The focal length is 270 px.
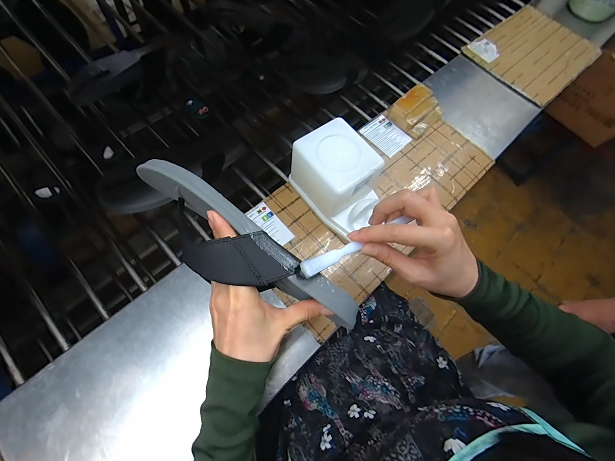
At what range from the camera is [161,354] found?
1.215 ft

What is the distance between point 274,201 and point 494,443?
1.287 ft

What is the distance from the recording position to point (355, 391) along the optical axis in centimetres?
37.3

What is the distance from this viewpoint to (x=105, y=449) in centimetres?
32.8

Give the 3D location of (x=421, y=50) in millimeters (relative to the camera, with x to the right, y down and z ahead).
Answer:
(321, -507, 760)

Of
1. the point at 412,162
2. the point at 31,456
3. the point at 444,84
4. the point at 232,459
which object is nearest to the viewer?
the point at 232,459

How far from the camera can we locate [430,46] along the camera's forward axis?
0.762m

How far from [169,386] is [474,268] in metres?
0.395

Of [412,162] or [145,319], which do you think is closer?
[145,319]

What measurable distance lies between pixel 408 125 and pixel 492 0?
745 millimetres

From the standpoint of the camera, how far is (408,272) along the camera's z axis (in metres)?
0.249

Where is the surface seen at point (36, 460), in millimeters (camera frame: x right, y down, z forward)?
(-321, 272, 319)

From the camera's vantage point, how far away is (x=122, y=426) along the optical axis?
33.8 centimetres

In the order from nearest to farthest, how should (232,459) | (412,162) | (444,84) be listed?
(232,459)
(412,162)
(444,84)

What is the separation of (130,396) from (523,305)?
0.478 metres

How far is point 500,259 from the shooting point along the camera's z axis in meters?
1.421

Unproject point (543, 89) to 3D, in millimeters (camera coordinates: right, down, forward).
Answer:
(572, -342, 655)

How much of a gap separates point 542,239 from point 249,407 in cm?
175.9

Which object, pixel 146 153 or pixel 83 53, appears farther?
pixel 146 153

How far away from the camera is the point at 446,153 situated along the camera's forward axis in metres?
0.543

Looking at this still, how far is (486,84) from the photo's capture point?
658 mm

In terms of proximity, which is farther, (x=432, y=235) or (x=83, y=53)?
(x=83, y=53)

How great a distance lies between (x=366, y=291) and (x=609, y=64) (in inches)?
51.62
